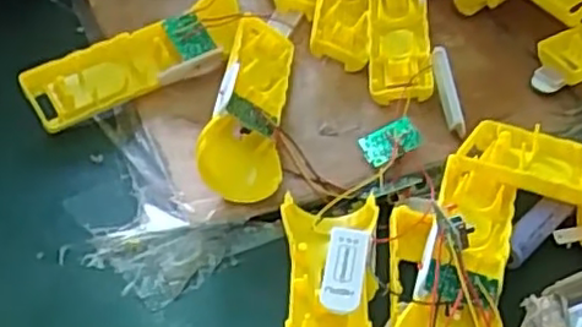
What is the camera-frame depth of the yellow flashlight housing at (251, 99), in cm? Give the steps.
Edge pixels: (252, 17), (235, 205)
True size across the line of sight ≈ 12.1 cm
Size in pixels = √((252 - 235)² + (205 - 17)²) = 189 px
Focal length ≈ 790 px
Depth = focal length · true size / size in pixels = 790 · 12.1 / 189 = 50.6 cm
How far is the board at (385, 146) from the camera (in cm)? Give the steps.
Edge pixels: (362, 156), (417, 128)
True size across the line of sight ≈ 3.8 cm
Size in pixels = √((417 - 362)² + (156 - 128)²) = 62 px
Depth = focal length · true size / size in pixels = 790 · 3.8 / 62 = 48.4 cm
